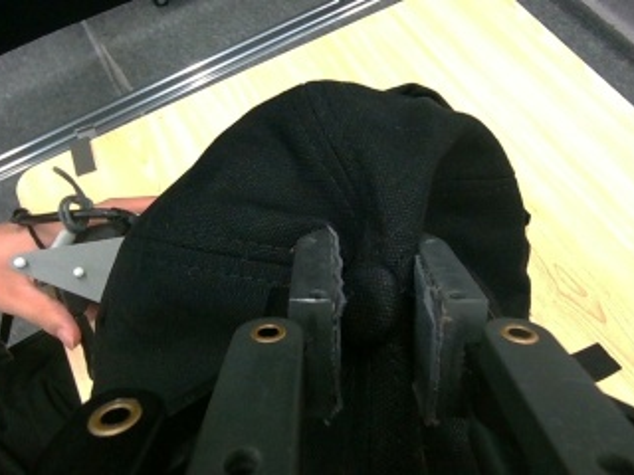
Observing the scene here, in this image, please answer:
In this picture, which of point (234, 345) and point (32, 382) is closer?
point (234, 345)

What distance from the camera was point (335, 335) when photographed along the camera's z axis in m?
0.080

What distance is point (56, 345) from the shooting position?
0.514 metres

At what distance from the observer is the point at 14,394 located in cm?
43.6

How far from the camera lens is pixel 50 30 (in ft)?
4.237

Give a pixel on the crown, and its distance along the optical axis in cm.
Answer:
[327, 169], 12.6 cm

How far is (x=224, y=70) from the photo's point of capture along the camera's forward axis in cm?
128.6

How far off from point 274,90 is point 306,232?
0.397 metres

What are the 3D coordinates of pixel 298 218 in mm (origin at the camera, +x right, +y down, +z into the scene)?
(-5, -5, 122)

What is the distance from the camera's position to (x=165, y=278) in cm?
12.9

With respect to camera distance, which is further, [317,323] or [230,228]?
[230,228]

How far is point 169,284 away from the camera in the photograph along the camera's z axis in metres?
0.128

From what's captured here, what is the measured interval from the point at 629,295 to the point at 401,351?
14.38 inches

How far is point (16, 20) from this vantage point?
48.72 inches

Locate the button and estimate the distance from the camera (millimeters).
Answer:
(373, 297), 93 millimeters

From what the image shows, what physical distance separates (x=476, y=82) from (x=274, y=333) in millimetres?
469

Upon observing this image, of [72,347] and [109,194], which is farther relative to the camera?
[109,194]

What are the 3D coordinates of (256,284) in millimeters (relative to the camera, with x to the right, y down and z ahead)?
(-17, 13, 120)

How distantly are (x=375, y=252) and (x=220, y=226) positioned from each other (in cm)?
5.0
